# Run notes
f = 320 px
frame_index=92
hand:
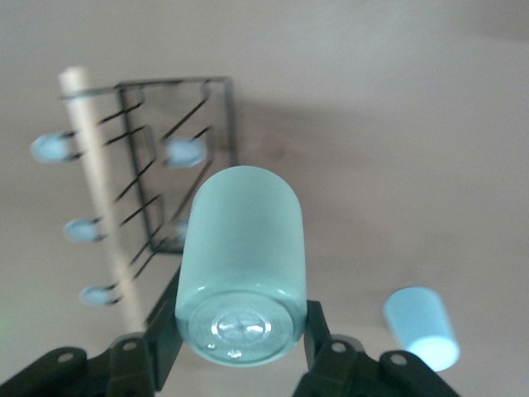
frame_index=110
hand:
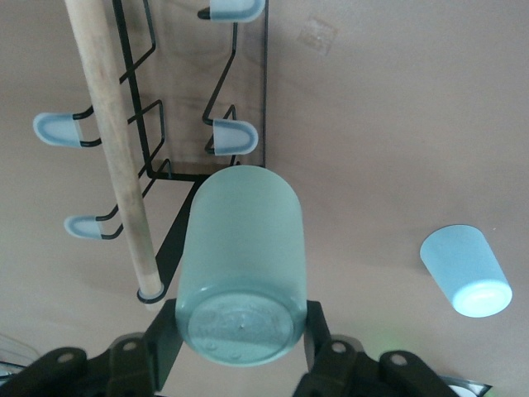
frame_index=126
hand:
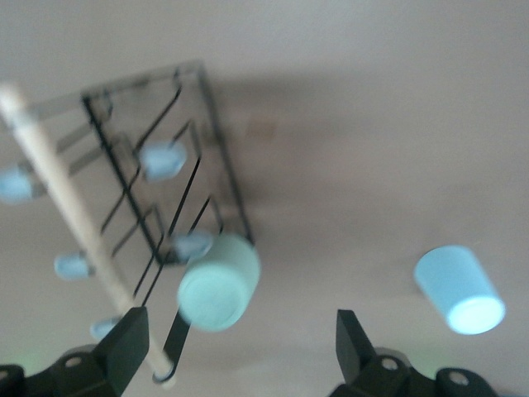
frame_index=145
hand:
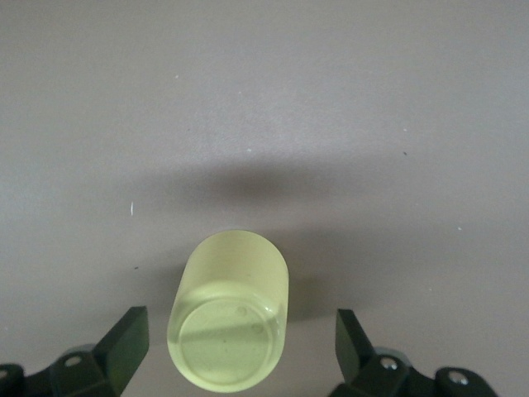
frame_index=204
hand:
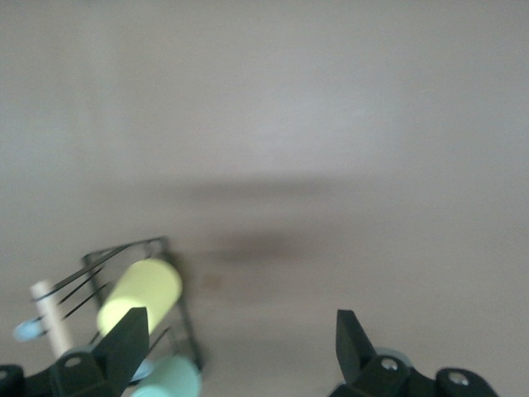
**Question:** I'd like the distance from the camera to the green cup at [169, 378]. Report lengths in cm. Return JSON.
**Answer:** {"estimate_cm": 39.5}

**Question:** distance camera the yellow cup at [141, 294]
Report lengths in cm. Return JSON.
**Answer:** {"estimate_cm": 35.6}

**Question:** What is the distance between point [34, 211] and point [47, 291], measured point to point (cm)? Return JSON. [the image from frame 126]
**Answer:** {"estimate_cm": 13.8}

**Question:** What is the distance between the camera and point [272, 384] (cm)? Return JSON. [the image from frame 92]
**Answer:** {"estimate_cm": 54.1}

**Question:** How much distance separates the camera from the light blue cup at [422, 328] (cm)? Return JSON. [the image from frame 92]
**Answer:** {"estimate_cm": 37.9}

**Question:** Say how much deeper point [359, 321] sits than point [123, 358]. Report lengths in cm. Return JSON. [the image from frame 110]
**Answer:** {"estimate_cm": 37.9}

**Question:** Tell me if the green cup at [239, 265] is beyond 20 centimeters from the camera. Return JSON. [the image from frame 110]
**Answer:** {"estimate": false}

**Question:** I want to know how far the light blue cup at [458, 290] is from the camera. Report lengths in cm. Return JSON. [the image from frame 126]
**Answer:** {"estimate_cm": 35.0}

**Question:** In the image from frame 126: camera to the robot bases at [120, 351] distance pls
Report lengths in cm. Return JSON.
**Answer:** {"estimate_cm": 12.1}

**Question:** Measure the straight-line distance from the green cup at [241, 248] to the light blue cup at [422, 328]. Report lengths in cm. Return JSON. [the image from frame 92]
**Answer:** {"estimate_cm": 33.5}

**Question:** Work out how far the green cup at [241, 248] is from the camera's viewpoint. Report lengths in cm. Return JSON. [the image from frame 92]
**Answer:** {"estimate_cm": 14.3}

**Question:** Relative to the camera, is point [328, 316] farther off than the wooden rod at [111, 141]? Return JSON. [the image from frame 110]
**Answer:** {"estimate": true}

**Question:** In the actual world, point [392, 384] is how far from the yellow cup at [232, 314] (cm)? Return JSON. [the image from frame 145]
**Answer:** {"estimate_cm": 7.2}

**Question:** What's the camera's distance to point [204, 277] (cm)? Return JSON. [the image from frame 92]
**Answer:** {"estimate_cm": 13.5}

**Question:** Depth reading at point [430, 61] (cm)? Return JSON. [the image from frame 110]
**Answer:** {"estimate_cm": 28.1}

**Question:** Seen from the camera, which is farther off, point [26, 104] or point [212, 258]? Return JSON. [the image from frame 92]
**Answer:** {"estimate": "point [26, 104]"}

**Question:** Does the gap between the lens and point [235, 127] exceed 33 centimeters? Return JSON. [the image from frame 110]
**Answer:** {"estimate": false}

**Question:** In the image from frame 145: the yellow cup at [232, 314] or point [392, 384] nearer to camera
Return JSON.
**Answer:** {"estimate": "point [392, 384]"}

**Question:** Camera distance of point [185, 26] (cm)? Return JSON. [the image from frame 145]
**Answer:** {"estimate_cm": 21.4}

